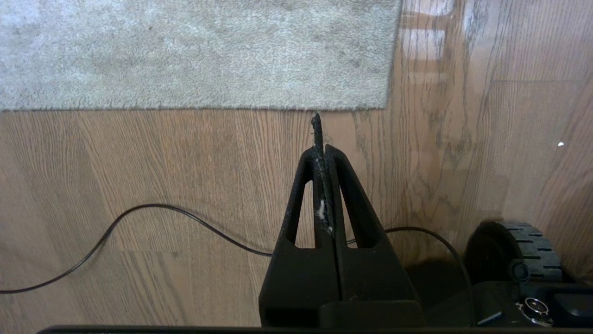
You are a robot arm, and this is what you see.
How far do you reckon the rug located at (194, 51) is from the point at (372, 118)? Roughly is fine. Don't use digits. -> two hundred seventy-six millimetres
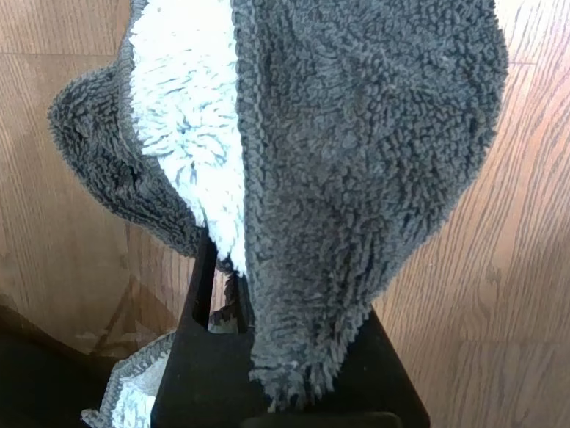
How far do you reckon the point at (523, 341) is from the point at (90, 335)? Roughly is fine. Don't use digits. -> five hundred two millimetres
